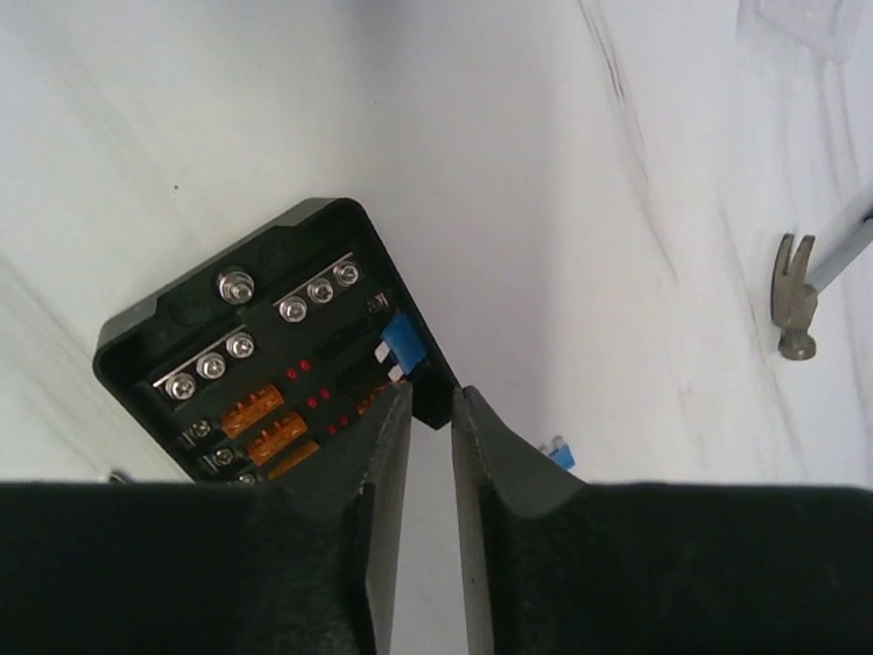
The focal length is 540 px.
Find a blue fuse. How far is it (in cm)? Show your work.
Location: (401, 341)
Opposite edges: (377, 358), (417, 335)
Apparent size = √((417 − 377)² + (358 − 335)²) = 46 px
Real size ≈ 1.7 cm
Depth = focal length × real size ÷ apparent size = 540 × 1.7 ÷ 46 = 20.0 cm
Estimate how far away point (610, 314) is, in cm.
27.2
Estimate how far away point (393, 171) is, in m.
0.199
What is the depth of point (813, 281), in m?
0.344
